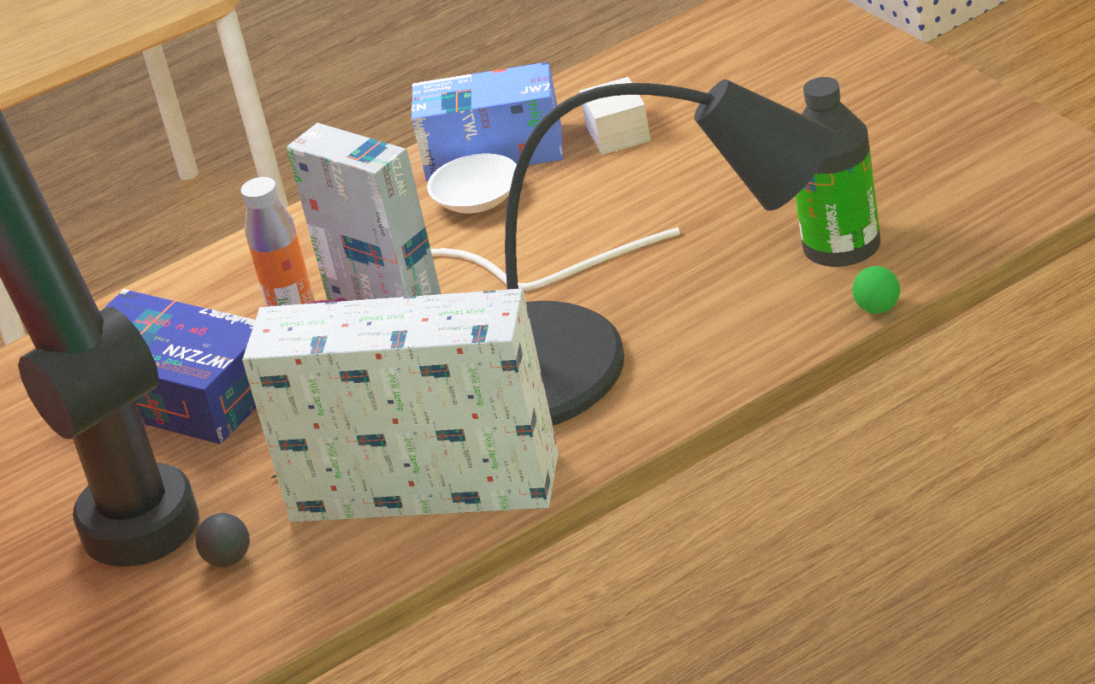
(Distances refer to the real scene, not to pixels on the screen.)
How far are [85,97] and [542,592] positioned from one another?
1447 mm

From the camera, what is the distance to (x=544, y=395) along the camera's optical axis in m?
2.215

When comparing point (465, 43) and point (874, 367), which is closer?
point (874, 367)

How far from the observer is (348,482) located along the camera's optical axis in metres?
2.211

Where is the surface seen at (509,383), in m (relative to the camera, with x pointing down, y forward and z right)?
(0.032, 2.131, -0.029)

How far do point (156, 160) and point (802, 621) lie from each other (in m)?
1.438

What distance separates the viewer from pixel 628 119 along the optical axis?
2.589 metres

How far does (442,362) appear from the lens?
2126mm

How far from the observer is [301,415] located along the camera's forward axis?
2.174 metres

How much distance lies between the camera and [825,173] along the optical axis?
2341 millimetres

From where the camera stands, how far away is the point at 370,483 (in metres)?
2.208

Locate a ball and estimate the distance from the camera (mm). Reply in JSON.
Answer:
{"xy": [876, 290], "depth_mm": 2308}

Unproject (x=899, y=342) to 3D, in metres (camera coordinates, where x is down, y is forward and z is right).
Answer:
(0.000, 2.334, 0.294)

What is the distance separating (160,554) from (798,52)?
0.847m

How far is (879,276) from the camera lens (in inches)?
90.97

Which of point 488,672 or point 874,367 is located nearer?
point 488,672

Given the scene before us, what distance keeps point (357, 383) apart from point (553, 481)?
0.615 ft

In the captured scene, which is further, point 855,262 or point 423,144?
point 423,144
